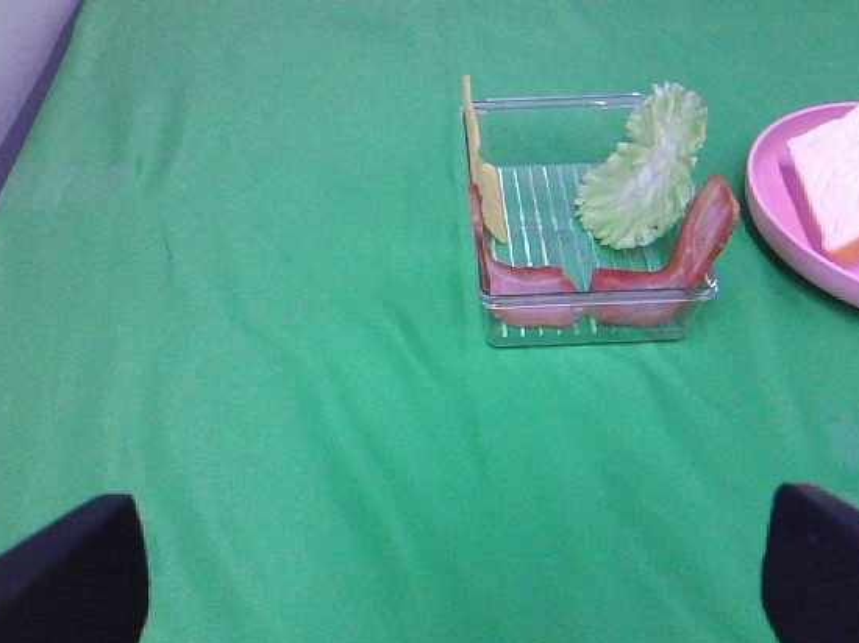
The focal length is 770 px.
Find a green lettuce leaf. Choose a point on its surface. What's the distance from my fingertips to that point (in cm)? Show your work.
Where the fingertips would meet: at (454, 542), depth ~ 12.1 cm
Green lettuce leaf: at (633, 195), depth ~ 50.2 cm
Ahead = object depth - fingertip depth = 50.2 - 12.1 = 38.1 cm
Right of the fingertips ~ 11.6 cm
Down from the fingertips ~ -12.6 cm
Distance = sqrt(ahead**2 + right**2 + down**2) = sqrt(38.1**2 + 11.6**2 + (-12.6)**2) = 41.8 cm
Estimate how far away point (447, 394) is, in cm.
43.9
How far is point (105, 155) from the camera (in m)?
0.577
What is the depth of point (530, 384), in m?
0.443
